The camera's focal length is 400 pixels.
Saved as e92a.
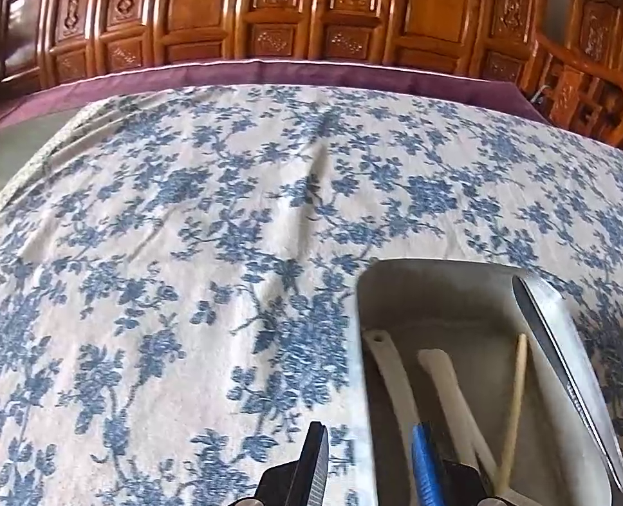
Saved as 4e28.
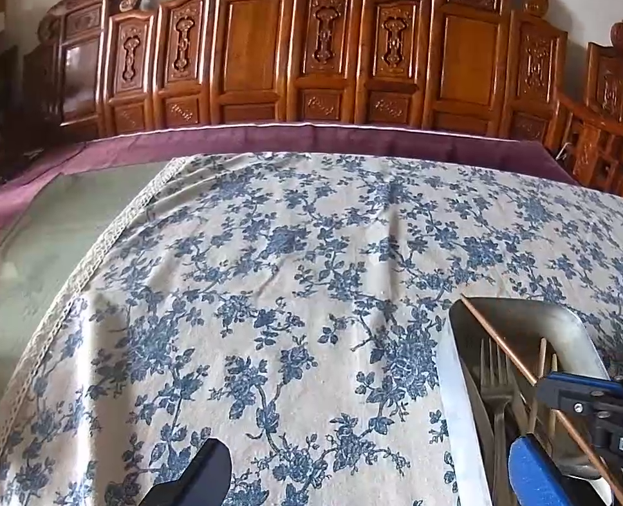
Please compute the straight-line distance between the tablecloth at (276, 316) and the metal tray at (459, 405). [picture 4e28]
18.5 cm

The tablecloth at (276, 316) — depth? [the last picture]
35.5 cm

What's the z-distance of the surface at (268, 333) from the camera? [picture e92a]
23.4 cm

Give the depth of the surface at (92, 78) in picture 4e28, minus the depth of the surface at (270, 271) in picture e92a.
100.3 cm

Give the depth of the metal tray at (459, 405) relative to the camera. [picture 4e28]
22.4 cm

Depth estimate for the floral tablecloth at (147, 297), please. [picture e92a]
25.5 cm

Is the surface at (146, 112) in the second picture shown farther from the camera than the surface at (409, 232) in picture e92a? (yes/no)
yes

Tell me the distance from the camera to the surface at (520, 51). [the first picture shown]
101.9 cm

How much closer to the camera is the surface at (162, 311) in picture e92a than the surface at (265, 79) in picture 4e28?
99.0 cm

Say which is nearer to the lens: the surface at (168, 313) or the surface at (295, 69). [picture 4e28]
the surface at (168, 313)

